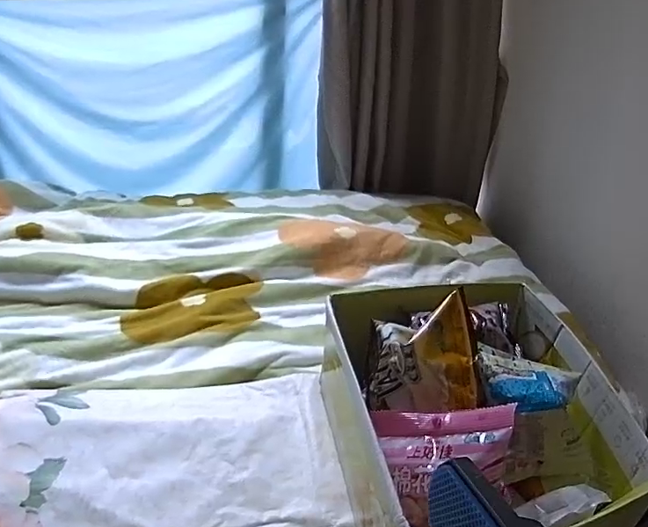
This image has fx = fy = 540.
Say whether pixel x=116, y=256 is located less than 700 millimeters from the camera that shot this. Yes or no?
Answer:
no
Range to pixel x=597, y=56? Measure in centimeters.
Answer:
Estimated at 106.8 centimeters.
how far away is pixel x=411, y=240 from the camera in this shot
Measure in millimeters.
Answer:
Maybe 1264 millimeters.
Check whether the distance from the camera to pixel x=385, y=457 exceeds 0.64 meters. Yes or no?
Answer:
no
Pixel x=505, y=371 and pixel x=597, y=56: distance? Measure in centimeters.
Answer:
Roughly 97.2 centimeters in a straight line.
